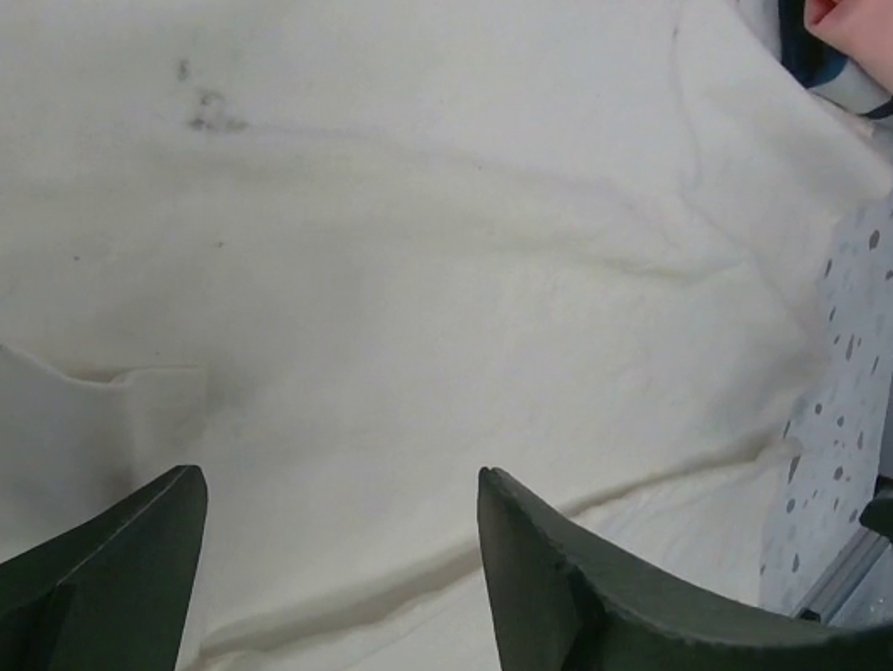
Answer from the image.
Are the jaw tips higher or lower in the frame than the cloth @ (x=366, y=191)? Lower.
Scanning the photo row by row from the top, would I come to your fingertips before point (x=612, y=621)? Yes.
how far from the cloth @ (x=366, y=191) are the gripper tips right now Roughly 9.2 cm.
